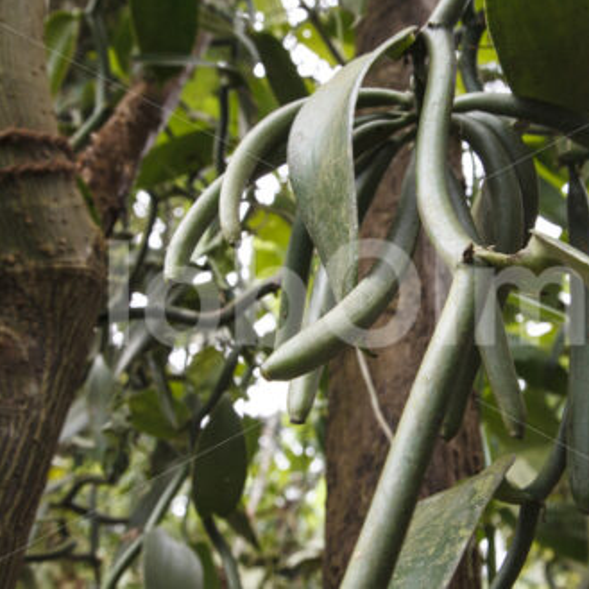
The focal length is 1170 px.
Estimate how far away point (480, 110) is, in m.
0.582
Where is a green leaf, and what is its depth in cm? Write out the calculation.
Location: (332, 165)
Edge pixels: (335, 294), (346, 65)
Span in the image = sqrt((346 - 335)**2 + (294 - 65)**2) = 229 px
True span ~ 9.1 cm
Distance from the camera = focal length * true span / span in the image = 1170 * 9.1 / 229 = 46.5 cm
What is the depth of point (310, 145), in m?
0.476
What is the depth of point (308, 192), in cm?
46.7
